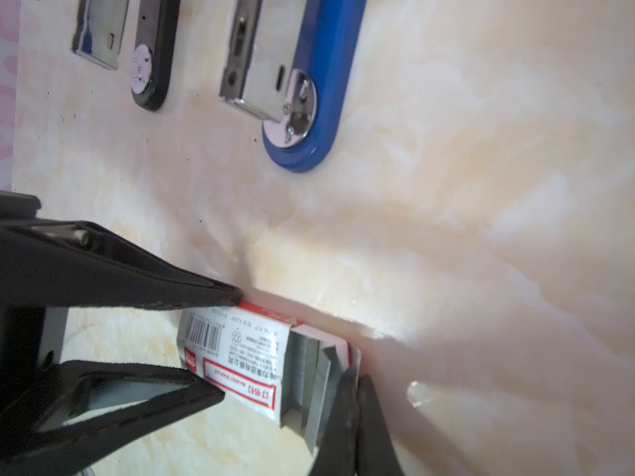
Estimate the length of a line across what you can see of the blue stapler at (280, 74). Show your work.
Physical size: about 4.1 cm
Edge pixels: (226, 63), (346, 89)
Size in the image = sqrt((346 - 226)^2 + (89 - 63)^2) = 123 px
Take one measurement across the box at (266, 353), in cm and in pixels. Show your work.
Physical size: about 4.4 cm
Edge pixels: (236, 398), (291, 318)
Size in the image = sqrt((291 - 236)^2 + (398 - 318)^2) = 97 px
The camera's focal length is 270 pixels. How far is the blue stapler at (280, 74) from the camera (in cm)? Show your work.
Depth = focal length * physical size / size in the image = 270 * 4.1 / 123 = 9.0 cm
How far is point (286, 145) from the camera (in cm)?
10.7
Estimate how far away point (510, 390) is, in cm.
7.7
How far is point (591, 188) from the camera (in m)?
0.068
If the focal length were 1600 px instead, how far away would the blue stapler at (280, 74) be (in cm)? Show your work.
Depth = focal length * physical size / size in the image = 1600 * 4.1 / 123 = 53.3 cm
